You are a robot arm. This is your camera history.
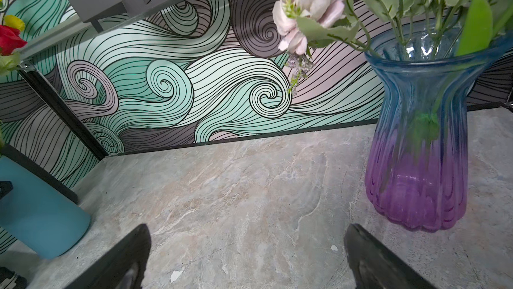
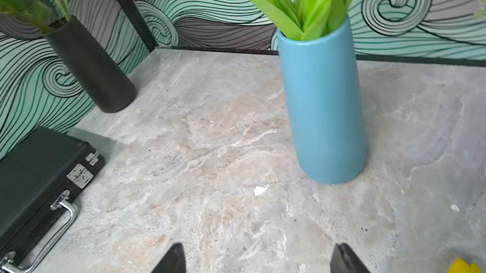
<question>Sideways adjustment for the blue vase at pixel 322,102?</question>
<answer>Right: 0.074 meters</answer>
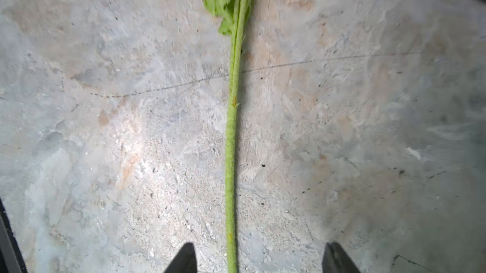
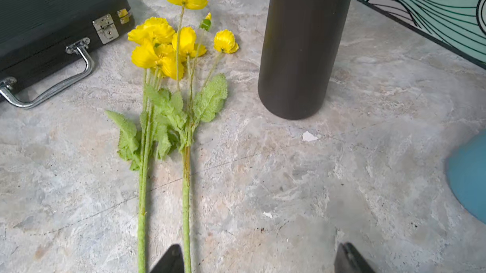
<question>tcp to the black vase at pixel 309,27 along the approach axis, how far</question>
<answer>0.214 meters</answer>
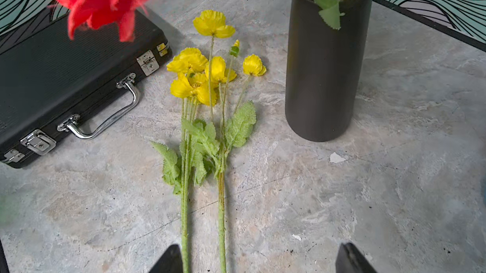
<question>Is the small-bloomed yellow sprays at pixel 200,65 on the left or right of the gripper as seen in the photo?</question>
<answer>Left</answer>
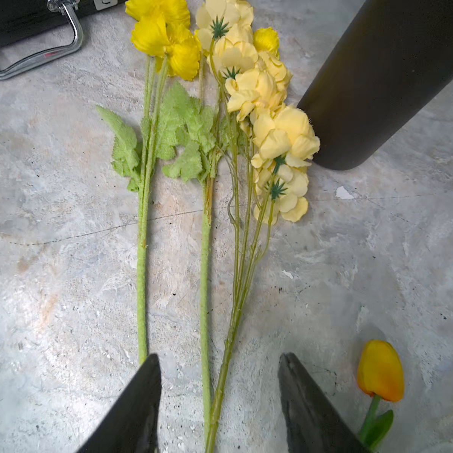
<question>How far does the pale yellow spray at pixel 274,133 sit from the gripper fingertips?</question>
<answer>0.187 meters</answer>
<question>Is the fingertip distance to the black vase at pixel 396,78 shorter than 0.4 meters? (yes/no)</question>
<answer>Yes</answer>
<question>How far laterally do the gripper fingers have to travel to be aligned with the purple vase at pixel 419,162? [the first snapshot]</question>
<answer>Right: 0.193 meters</answer>
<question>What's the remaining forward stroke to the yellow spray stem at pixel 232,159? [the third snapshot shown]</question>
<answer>0.097 meters</answer>
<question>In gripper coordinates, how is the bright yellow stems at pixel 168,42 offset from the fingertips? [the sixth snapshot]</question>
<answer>Left: 0.053 meters, then up: 0.129 meters, then forward: 0.258 meters</answer>
